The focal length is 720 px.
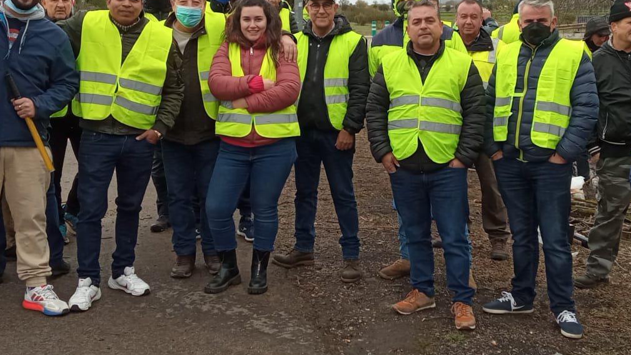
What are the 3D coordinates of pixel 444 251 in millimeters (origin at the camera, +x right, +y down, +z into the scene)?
(833, 474, 4618)

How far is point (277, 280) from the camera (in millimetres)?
5284

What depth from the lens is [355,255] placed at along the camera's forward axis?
542 centimetres

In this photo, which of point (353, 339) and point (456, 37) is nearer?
point (353, 339)

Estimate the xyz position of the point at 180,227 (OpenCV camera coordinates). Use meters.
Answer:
(-0.96, 0.35, 5.32)

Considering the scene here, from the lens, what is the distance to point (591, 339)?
4.26m

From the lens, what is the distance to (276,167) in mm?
4900

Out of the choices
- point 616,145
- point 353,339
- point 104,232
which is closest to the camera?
point 353,339

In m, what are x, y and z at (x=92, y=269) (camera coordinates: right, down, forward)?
(-1.43, 0.59, 4.89)

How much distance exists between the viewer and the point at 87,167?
189 inches

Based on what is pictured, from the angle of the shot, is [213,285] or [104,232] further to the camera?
[104,232]

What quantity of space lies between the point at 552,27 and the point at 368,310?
2.13 m

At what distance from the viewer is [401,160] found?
4585 mm

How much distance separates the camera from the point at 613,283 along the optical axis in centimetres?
526

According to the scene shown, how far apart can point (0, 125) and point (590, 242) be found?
161 inches

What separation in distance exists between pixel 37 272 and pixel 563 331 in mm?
3244

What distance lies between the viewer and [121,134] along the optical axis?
15.8 ft

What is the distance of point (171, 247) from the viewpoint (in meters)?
6.10

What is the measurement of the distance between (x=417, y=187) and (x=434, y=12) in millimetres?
1115

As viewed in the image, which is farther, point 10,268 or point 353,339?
point 10,268

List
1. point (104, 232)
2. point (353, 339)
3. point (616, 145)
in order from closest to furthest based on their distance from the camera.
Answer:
point (353, 339) < point (616, 145) < point (104, 232)

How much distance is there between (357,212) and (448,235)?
1610 millimetres

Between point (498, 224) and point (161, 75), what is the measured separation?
3.01 metres
